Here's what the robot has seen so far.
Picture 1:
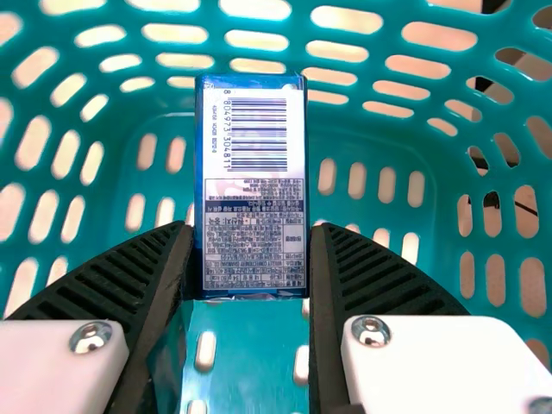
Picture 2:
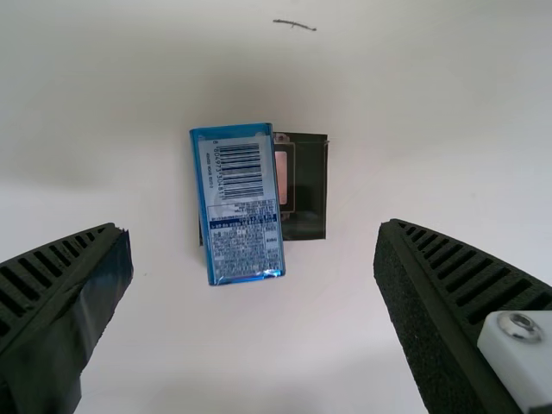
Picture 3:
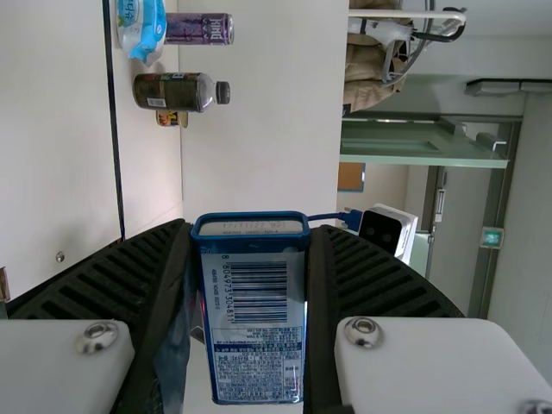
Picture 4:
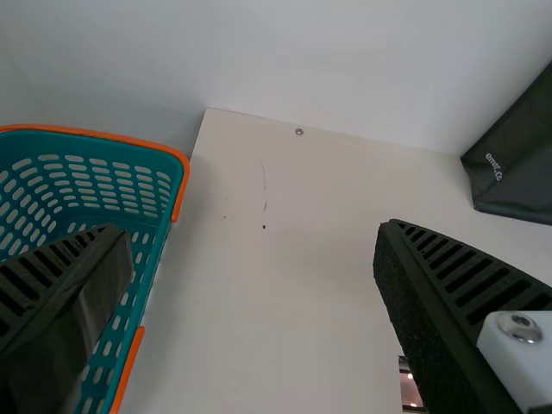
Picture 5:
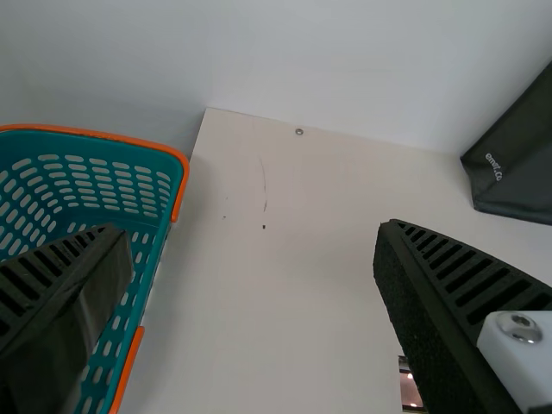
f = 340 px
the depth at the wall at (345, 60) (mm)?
In this image, the depth of the wall at (345, 60) is roughly 506 mm.
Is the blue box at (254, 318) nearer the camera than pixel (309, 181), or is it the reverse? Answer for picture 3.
Looking at the blue box at (254, 318) and pixel (309, 181), what sits nearer the lens is the blue box at (254, 318).
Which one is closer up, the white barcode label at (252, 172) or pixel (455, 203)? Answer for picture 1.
Of the two, the white barcode label at (252, 172) and pixel (455, 203), the one nearest the camera is the white barcode label at (252, 172).
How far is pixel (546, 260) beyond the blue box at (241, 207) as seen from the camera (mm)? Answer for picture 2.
Seen from the camera, pixel (546, 260) lies further off than the blue box at (241, 207) by about 64 mm.
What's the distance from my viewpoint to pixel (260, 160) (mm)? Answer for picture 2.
Along the camera's viewing axis, pixel (260, 160) is 159 mm out.
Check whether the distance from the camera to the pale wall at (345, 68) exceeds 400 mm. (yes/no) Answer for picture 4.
yes
